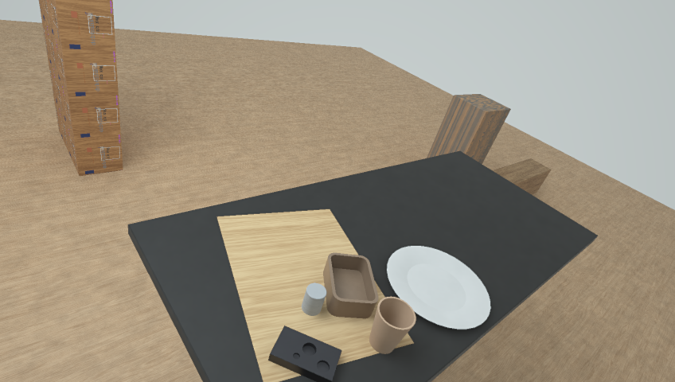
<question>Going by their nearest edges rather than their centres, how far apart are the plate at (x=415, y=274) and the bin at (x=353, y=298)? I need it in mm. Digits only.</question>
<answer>49</answer>
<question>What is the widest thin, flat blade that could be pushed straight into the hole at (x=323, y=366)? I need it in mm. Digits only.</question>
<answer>21</answer>
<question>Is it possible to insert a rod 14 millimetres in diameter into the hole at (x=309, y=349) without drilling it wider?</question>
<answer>yes</answer>
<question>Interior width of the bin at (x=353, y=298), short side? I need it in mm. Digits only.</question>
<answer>78</answer>
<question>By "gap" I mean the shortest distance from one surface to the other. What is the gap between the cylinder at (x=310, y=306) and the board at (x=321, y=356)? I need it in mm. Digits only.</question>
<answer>54</answer>
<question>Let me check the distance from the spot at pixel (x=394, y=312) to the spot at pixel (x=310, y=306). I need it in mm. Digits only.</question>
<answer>153</answer>
